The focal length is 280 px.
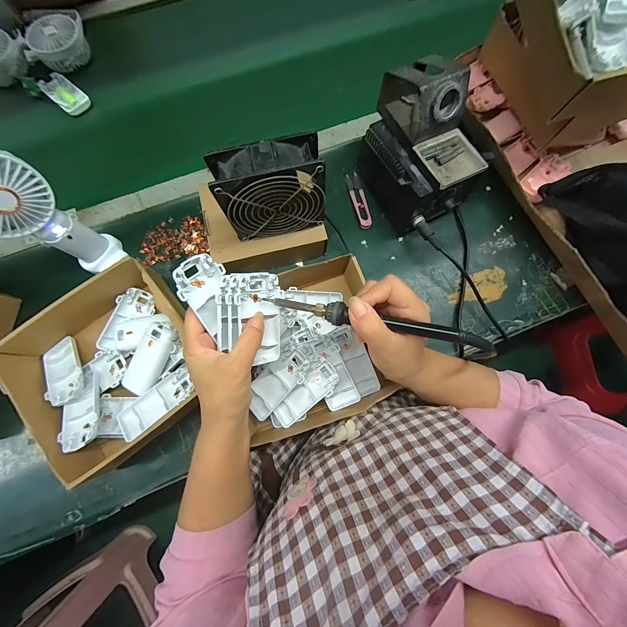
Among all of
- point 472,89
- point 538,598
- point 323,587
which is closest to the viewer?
point 538,598

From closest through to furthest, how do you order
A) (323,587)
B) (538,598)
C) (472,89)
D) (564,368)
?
(538,598) → (323,587) → (472,89) → (564,368)

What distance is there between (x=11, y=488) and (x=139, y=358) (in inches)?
9.14

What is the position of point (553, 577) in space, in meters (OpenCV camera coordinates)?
(0.130, 0.144, 0.152)

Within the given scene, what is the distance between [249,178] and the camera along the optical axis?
0.911ft

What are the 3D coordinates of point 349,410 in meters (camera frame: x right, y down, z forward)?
(0.044, 0.120, 0.347)

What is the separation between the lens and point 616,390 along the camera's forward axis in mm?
890

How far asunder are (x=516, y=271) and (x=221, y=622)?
0.54 meters

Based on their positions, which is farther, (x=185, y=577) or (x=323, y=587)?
(x=185, y=577)

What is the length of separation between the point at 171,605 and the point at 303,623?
18.8 centimetres

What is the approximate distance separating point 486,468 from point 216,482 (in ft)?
0.81

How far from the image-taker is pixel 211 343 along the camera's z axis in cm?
28.7

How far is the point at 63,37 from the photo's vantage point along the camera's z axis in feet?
1.62

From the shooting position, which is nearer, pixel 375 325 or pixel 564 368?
pixel 375 325

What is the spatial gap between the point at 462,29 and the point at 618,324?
1.890 ft

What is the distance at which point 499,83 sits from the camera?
0.46 meters

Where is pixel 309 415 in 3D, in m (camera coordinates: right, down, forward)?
(-0.005, 0.135, 0.368)

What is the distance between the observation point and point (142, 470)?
36.7 centimetres

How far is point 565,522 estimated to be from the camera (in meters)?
0.17

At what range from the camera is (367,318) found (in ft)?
0.79

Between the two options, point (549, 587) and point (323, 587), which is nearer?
point (549, 587)

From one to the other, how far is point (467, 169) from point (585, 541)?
37.5cm

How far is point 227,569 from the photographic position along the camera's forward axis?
282 mm
